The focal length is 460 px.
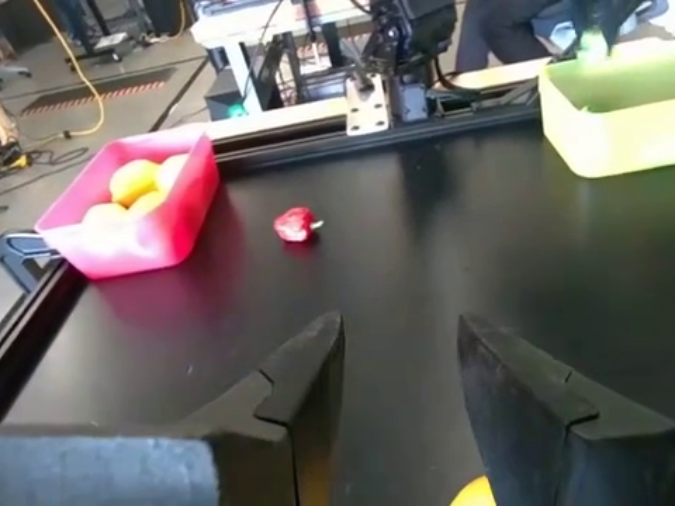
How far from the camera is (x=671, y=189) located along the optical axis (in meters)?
0.368

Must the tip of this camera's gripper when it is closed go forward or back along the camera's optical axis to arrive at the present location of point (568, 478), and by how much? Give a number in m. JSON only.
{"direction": "back", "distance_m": 0.050}

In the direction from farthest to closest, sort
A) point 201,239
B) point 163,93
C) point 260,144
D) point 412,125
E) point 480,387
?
point 163,93 → point 260,144 → point 412,125 → point 201,239 → point 480,387

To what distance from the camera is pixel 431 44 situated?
473 mm

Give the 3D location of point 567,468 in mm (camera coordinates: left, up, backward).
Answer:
(-31, -29, -58)

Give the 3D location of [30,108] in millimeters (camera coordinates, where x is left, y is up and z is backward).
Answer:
(2690, 1266, -4138)

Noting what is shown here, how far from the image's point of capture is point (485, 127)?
518 millimetres

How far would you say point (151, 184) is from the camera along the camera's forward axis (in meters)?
0.512

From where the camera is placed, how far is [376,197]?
0.459 metres

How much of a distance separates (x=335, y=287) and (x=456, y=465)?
170mm

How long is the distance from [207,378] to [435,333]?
0.543ft

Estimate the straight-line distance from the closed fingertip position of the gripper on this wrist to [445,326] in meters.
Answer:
0.218

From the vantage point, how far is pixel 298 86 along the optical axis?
2322 millimetres

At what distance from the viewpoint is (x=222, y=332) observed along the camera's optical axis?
36.3 centimetres

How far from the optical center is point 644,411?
0.199ft

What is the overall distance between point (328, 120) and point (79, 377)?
1.316 ft

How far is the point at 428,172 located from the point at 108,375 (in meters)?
0.344

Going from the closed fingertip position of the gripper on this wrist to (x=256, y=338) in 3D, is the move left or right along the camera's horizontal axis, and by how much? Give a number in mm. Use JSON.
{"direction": "left", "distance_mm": 78}

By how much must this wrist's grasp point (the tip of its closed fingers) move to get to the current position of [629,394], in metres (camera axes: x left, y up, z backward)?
(-0.150, -0.061, -0.139)

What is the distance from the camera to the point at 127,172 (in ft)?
1.679

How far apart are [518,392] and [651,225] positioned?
35.0cm

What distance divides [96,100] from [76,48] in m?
1.463

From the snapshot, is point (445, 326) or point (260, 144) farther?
point (260, 144)

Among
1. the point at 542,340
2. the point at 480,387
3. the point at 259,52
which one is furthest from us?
the point at 259,52

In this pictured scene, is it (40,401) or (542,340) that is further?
(40,401)

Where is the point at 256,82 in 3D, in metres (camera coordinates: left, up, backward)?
(0.277, 0.591, -1.596)

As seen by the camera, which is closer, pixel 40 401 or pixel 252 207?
pixel 40 401
